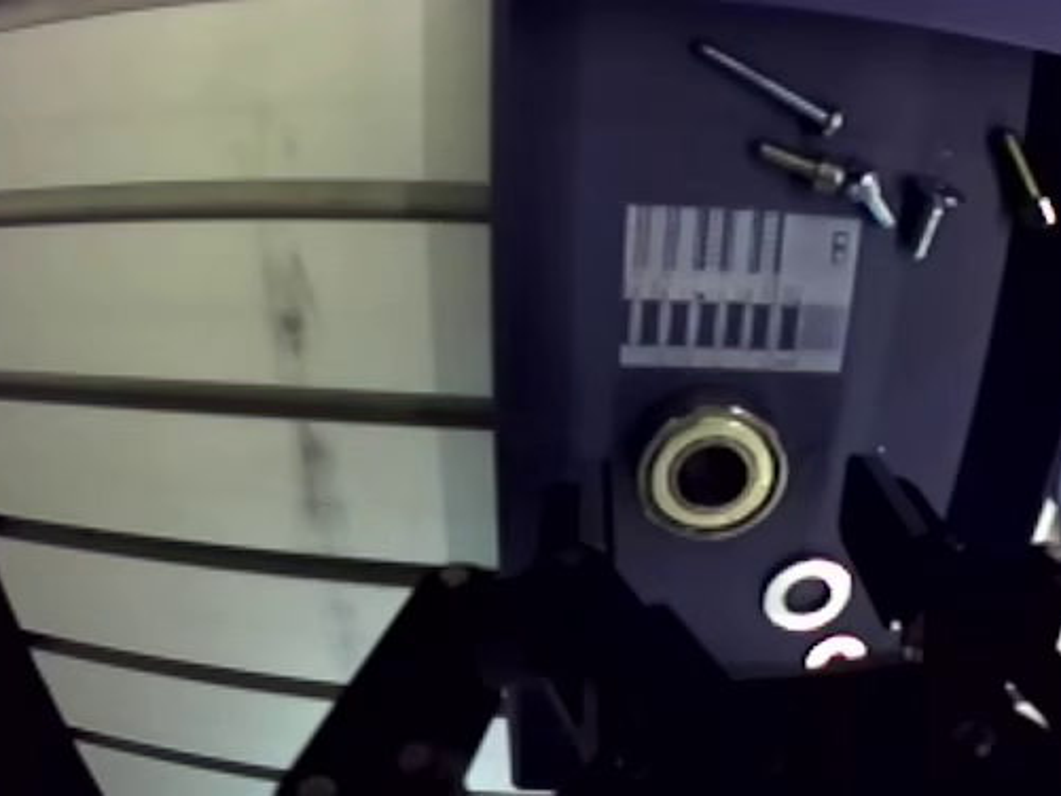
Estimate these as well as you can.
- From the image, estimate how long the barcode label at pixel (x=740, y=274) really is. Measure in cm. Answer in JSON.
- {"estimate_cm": 5}
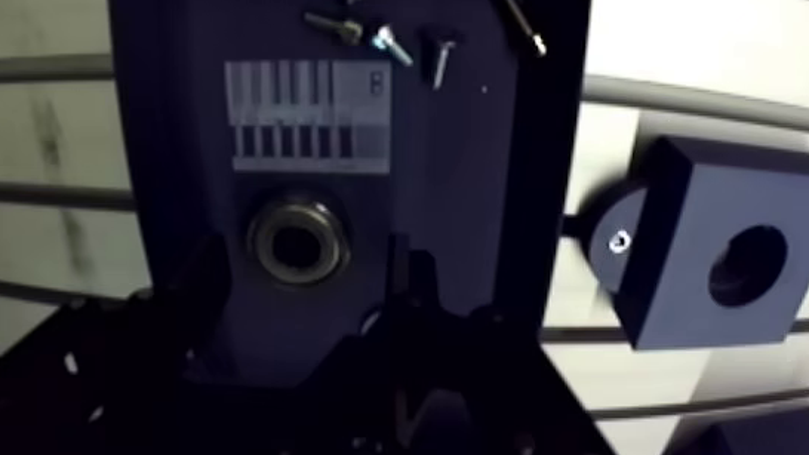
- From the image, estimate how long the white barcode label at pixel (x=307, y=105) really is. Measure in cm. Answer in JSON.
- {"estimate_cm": 5}
